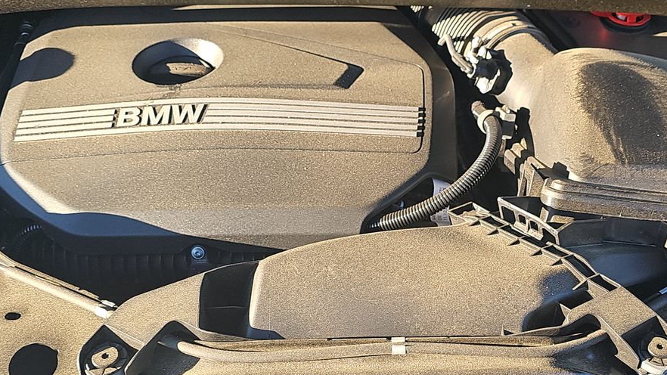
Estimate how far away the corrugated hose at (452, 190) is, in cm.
85.2
